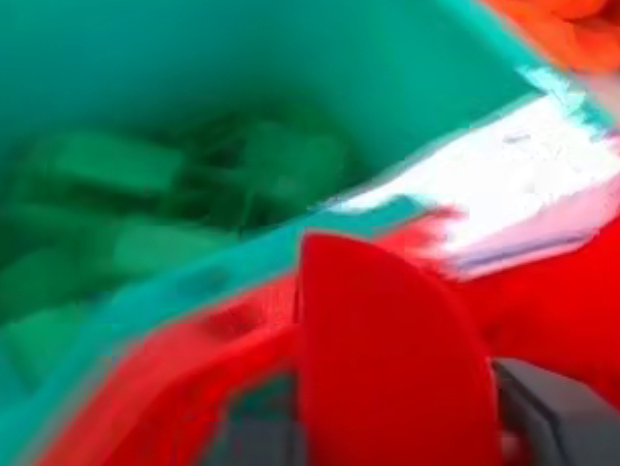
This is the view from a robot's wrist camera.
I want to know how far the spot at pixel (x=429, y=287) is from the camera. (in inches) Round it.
3 in
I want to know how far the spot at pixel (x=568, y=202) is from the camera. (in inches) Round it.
7 in
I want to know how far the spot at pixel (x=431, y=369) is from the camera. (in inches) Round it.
3 in
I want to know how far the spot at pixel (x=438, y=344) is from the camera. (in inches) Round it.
3 in
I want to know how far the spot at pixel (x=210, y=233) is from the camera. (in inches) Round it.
9 in
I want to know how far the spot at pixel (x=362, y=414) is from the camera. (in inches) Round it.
3 in
